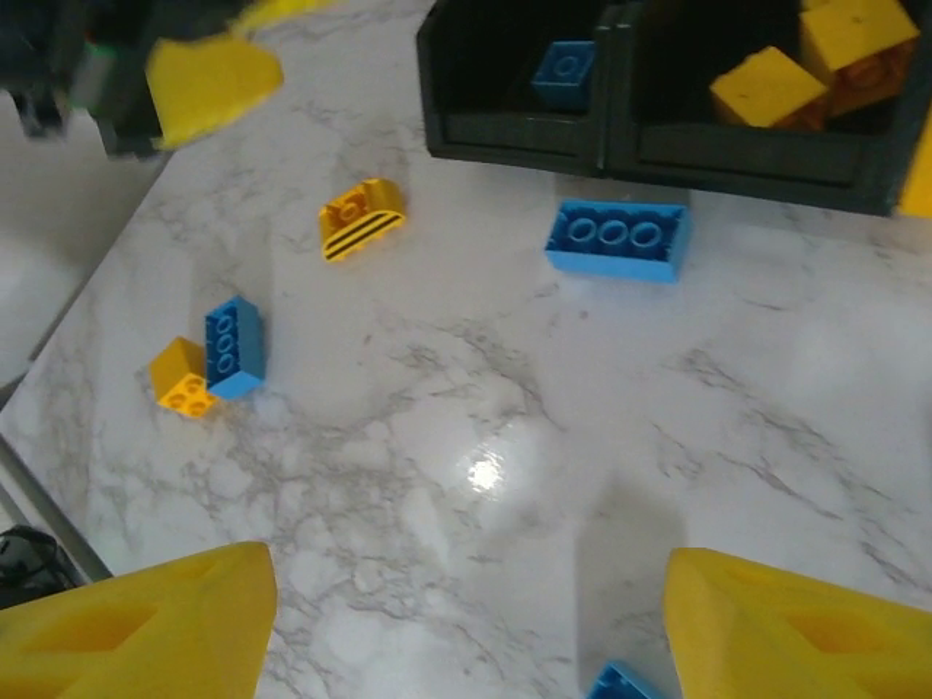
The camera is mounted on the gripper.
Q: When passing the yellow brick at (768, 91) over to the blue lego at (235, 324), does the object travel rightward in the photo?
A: no
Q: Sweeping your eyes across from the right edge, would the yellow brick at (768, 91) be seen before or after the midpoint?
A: before
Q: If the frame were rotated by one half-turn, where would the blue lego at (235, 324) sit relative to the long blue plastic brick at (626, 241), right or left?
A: right
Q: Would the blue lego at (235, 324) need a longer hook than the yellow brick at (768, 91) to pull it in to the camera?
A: yes
